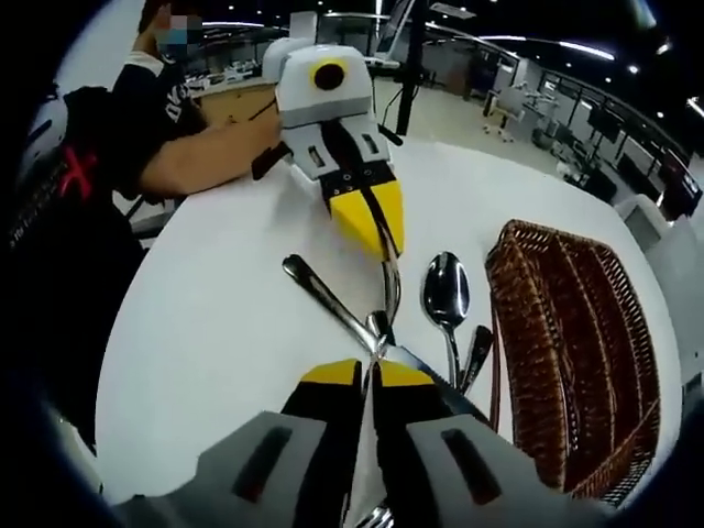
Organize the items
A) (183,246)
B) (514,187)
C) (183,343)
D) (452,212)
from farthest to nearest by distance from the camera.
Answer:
(514,187), (452,212), (183,246), (183,343)

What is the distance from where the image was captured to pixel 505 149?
9.082ft

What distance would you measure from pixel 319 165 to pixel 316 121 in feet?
0.144

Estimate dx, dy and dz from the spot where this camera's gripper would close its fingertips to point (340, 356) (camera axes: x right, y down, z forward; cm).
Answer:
(-2.9, 1.8, 2.8)

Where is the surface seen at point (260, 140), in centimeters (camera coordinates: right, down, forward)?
(-13.6, -15.0, 25.4)

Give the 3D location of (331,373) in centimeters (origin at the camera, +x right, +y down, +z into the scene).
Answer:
(-1.5, 5.4, 9.6)

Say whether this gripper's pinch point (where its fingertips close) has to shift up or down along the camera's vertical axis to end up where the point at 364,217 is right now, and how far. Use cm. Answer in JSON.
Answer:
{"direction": "up", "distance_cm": 7.9}

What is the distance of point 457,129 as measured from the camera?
2.948 m

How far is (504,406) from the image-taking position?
12.9 cm

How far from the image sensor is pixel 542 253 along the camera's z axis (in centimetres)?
21.4

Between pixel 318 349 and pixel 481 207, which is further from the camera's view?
pixel 481 207

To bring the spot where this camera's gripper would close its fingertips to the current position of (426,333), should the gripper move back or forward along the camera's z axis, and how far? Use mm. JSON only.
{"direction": "forward", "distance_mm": 45}

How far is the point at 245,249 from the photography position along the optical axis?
210 millimetres

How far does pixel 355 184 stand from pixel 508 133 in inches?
182.11

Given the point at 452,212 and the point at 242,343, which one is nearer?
the point at 242,343

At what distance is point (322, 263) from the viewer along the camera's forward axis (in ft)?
0.679

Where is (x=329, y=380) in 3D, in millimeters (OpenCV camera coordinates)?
(-15, 54, 90)

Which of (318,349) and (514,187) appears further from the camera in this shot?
(514,187)

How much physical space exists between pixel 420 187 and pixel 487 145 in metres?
3.251

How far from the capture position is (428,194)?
297 mm

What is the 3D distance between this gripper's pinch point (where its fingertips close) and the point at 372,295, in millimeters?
67

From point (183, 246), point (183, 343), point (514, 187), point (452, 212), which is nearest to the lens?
point (183, 343)

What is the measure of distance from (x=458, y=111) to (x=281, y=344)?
16.001 ft

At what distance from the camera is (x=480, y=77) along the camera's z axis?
3.589 meters

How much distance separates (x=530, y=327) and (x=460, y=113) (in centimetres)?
471.7

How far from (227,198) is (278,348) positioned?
8.39 inches

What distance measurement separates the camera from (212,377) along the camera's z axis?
0.422ft
